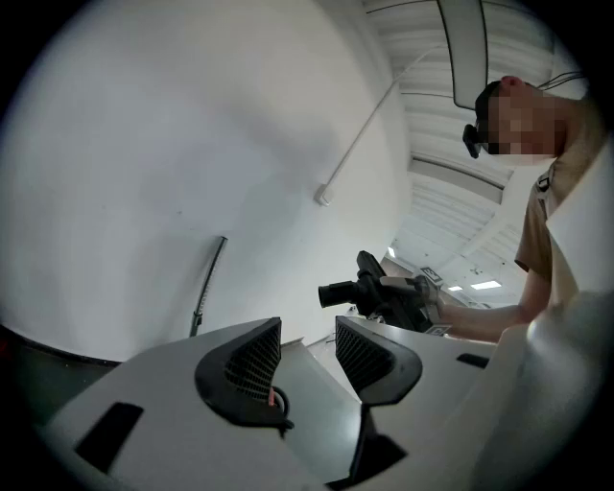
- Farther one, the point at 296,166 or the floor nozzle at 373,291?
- The point at 296,166 is the more distant one.
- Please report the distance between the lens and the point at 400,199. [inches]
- The depth is 67.7 in.
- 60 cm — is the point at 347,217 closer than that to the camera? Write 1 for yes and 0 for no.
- 0
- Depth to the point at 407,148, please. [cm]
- Around 126.3 cm.
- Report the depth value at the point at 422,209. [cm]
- About 218.6 cm.
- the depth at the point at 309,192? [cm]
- Roughly 71.6 cm.
